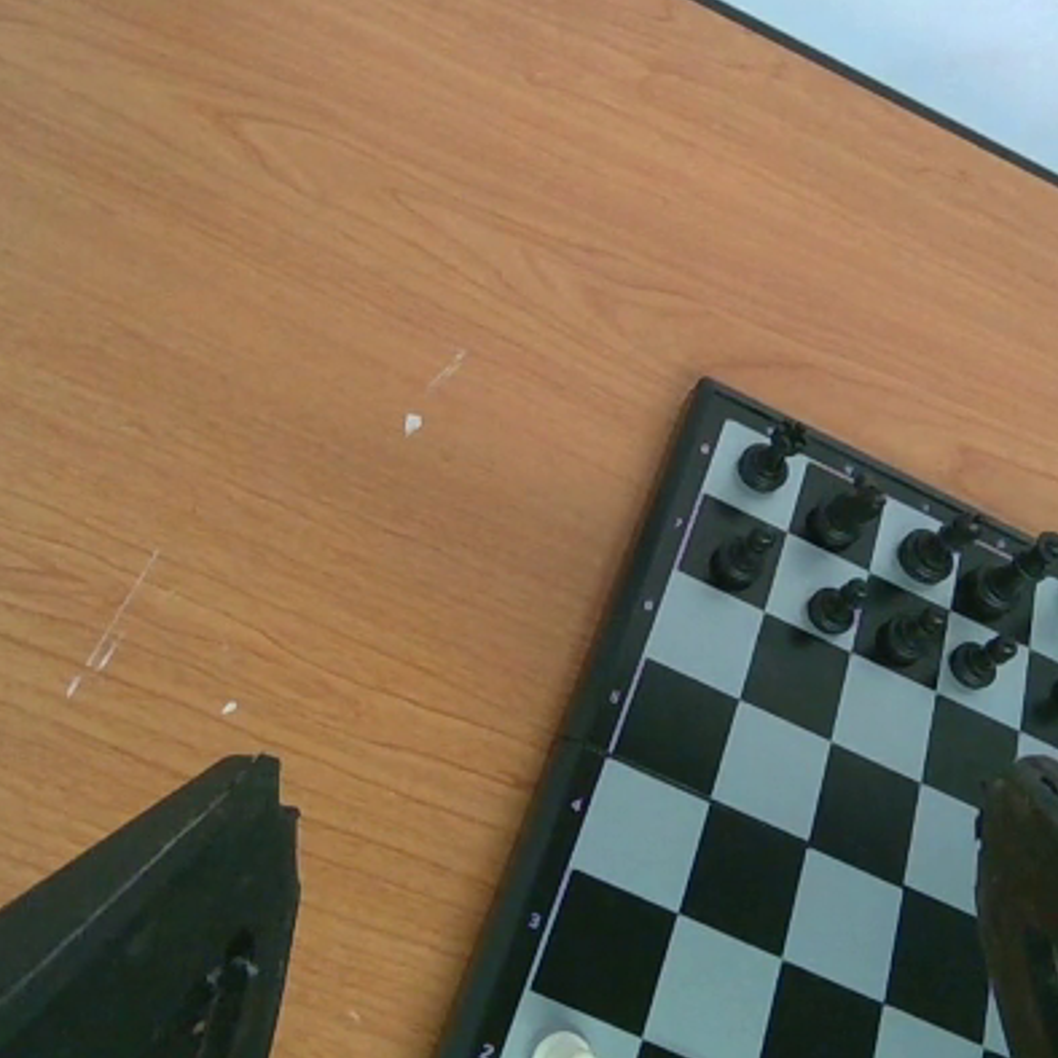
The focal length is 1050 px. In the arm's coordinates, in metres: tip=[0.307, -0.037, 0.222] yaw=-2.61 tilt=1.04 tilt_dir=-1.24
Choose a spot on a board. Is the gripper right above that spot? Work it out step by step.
Board: at (737, 895)
Where the gripper would land: (368, 1008)
Gap right in the picture ≈ 0.094 m
Gap up in the picture ≈ 0.029 m
Picture right, in the arm's axes = (cos(yaw), sin(yaw)) = (cos(-2.61), sin(-2.61)) = (-0.862, -0.507)
Picture up, in the arm's axes = (-sin(yaw), cos(yaw)) = (0.507, -0.862)
Move = gap right × picture right + gap up × picture up = 0.094 × (-0.862, -0.507) + 0.029 × (0.507, -0.862) = (-0.066, -0.073) m
Goal = tip + move = (0.307, -0.037) + (-0.066, -0.073) = (0.241, -0.110) m
Distance to move = √((-0.066)² + (-0.073)²) = 0.098 m
Lined up (within 0.02 m)? 0.098 ≥ 0.02, so no
